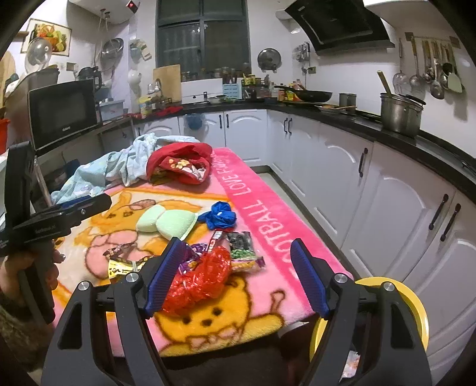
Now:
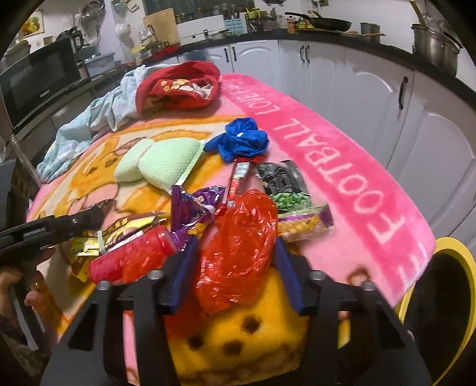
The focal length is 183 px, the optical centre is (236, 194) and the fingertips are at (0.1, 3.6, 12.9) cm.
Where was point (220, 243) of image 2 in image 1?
[203, 268]
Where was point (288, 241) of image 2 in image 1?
[237, 271]
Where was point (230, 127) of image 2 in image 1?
[214, 207]
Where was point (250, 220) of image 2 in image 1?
[217, 259]
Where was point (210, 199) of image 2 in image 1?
[200, 250]
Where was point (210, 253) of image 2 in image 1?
[197, 273]
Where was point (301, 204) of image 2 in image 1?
[247, 255]
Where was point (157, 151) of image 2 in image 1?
[168, 217]
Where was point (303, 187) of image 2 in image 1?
[250, 247]
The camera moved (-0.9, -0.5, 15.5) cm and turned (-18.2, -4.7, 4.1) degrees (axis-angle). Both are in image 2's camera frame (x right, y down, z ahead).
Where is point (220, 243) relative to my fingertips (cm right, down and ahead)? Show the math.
Same point in image 1: (203, 268)
Lens distortion: too large to triangulate
Depth by eye ≈ 11.0 cm
Right of the camera = (x - centre x) · depth / focal length = (220 - 236) · 11.0 / 183 = -1.0 cm
Down from the camera = (y - centre y) · depth / focal length = (243 - 194) · 11.0 / 183 = 2.9 cm
Offset = (right, down, depth) - fingertips = (-1.0, 2.9, 11.0) - (0.1, 3.6, 12.9) = (-1.1, -0.7, -1.9) cm
Between the fingers? maybe
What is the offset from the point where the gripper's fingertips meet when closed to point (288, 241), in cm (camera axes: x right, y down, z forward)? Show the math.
Same point in image 1: (237, 271)
Lens distortion: too large to triangulate
Depth by eye ≈ 13.5 cm
Right of the camera ≈ 4.1 cm
Down from the camera ≈ 3.7 cm
Offset = (right, down, depth) - fingertips = (4.1, 3.7, 13.5) - (0.1, 3.6, 12.9) = (4.0, 0.1, 0.6) cm
Between the fingers? maybe
